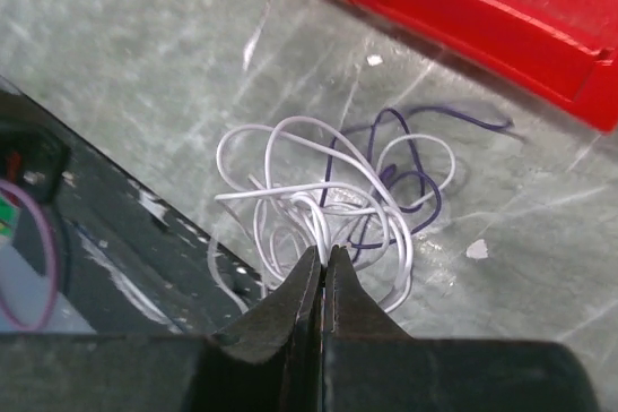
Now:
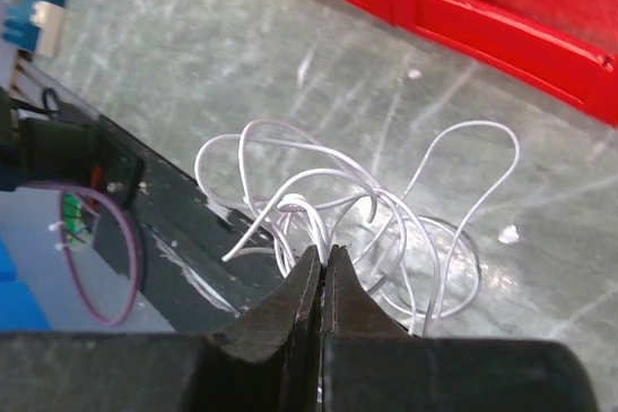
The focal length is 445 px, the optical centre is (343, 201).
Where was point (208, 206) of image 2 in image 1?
[141, 203]
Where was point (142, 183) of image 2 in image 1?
[68, 175]
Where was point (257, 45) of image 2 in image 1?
[198, 20]
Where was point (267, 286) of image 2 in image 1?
[207, 296]
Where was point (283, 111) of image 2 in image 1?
[226, 97]
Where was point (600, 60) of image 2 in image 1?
[594, 52]
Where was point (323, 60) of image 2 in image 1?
[272, 40]
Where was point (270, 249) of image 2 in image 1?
[210, 255]
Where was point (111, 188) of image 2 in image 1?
[31, 179]
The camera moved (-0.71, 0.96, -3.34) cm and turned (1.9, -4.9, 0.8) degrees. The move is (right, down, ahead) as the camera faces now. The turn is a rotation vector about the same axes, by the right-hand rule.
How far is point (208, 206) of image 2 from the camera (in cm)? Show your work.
Same point in image 1: (141, 203)
Lens distortion: small
With the camera's turn undone = (141, 203) rotated by (-1.9, 4.9, -0.8) degrees = (185, 220)
Disparity in x = 185 − 208 = -23 px
Pixels from centre = 185 − 343 = -158 px
Depth = (focal length × move right − pixels from centre × move ahead) ÷ disparity = (445 × (-0.71) − (-158) × (-3.34)) ÷ (-23) = (-315.95 − 527.72) ÷ (-23) = -843.67 ÷ (-23) = 36.7 cm
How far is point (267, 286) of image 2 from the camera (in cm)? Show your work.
Same point in image 1: (207, 296)
Lens distortion: small
With the camera's turn undone = (207, 296) rotated by (-1.9, 4.9, -0.8) degrees = (248, 311)
Disparity in y = 311 − 286 = 25 px
Pixels from centre = 311 − 201 = 110 px
Depth = (focal length × move down − pixels from centre × move ahead) ÷ disparity = (445 × 0.96 − 110 × (-3.34)) ÷ 25 = (427.2 − (-367.4)) ÷ 25 = 794.6 ÷ 25 = 31.8 cm
